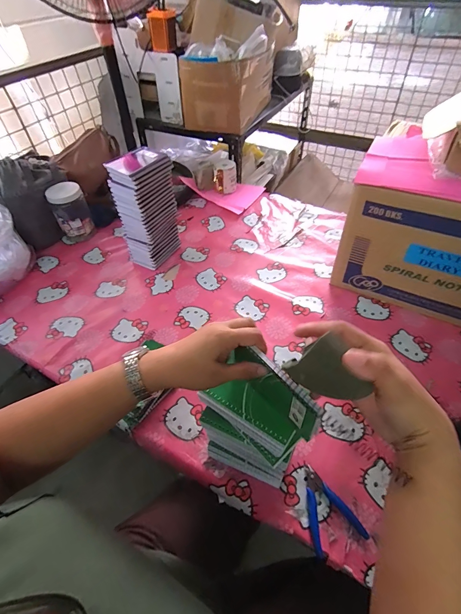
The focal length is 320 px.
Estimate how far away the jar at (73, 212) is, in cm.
99.7
